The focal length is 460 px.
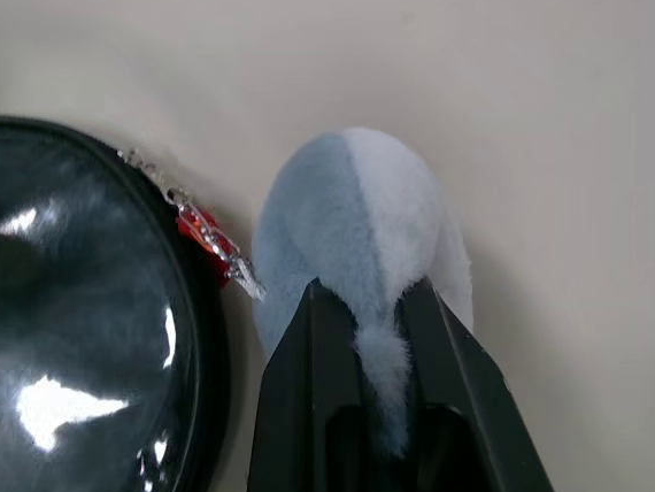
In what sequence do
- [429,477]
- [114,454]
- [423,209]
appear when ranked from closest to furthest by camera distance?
1. [429,477]
2. [423,209]
3. [114,454]

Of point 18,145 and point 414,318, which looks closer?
point 414,318

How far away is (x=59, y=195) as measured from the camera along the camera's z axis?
0.476 ft

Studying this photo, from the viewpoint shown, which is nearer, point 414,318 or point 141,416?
point 414,318

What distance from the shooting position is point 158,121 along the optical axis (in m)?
0.153

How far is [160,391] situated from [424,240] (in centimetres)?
9.0

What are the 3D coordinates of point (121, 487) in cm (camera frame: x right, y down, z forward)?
(-5.6, 6.6, 12.2)

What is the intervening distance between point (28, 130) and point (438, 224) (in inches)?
5.24

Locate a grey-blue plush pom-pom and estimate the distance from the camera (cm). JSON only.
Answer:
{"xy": [354, 220], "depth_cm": 7.9}

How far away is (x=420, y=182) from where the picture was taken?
8.9 centimetres

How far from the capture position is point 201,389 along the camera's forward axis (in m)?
0.125

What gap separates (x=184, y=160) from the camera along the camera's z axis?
0.489ft

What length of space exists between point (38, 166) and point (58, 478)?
9.4 centimetres

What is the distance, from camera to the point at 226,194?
0.476 ft

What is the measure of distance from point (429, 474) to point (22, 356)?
0.425 feet

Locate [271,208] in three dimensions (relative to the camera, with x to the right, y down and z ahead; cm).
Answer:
(-1.3, -0.9, 10.5)

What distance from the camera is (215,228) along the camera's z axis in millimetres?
139

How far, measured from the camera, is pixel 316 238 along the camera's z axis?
8.5 cm
